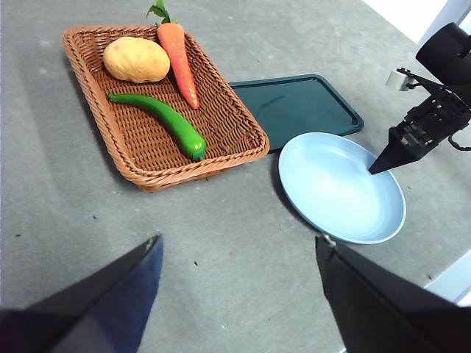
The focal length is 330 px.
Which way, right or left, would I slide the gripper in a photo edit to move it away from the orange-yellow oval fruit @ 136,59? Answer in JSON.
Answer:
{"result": "right"}
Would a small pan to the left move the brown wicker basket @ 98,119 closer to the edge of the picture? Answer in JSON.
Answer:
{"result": "no"}
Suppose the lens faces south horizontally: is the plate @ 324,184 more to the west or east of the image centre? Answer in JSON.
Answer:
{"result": "west"}
